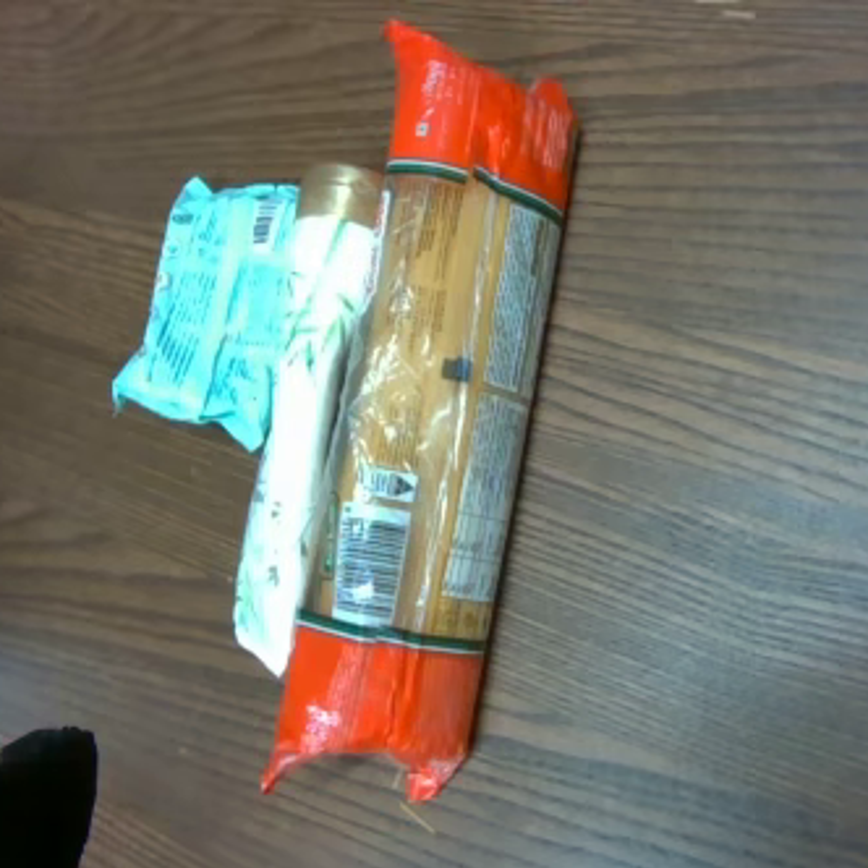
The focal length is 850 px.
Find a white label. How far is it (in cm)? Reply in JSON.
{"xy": [500, 417], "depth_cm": 34.2}
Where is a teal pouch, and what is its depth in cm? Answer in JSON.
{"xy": [200, 375], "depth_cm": 39.1}
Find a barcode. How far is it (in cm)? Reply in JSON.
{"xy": [375, 532], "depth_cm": 31.9}
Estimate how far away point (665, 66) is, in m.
0.366
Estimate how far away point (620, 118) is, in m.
0.369
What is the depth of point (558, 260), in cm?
37.0
